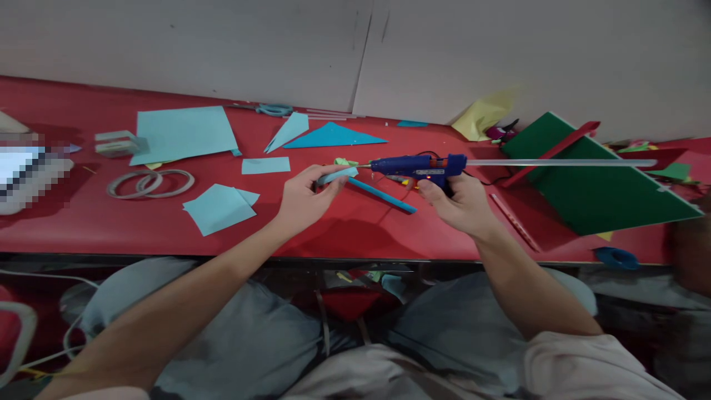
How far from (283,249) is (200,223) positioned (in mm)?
166

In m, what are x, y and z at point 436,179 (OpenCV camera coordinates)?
(0.108, -0.036, 0.212)

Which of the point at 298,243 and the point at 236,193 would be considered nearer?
the point at 298,243

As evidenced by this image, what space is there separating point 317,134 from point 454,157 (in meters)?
0.439

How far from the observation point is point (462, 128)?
0.600 meters

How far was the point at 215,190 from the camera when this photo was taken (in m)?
0.362

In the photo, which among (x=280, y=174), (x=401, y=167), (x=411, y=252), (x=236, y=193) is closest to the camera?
(x=401, y=167)

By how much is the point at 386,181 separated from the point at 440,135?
0.378 metres

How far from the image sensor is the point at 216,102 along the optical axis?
592 millimetres

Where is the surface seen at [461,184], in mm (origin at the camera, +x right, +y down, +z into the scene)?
(134, -26, 206)

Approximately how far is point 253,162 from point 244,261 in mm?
323

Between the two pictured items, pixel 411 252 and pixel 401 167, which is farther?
pixel 411 252

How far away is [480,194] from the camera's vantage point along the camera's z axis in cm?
20.7

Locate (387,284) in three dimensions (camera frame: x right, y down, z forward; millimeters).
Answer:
(213, 583, 929)

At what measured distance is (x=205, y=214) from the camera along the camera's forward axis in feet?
1.060

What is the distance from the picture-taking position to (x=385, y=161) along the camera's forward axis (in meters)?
0.212

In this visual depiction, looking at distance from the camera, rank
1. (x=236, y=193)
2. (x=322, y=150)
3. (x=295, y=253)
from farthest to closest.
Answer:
(x=322, y=150) > (x=236, y=193) > (x=295, y=253)

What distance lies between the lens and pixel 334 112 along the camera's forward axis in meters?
0.595

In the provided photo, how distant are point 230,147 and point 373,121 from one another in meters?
0.451

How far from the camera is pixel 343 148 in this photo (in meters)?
0.496

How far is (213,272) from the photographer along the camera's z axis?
0.648 feet

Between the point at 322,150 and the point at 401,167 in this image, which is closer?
the point at 401,167

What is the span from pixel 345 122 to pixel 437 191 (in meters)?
0.498
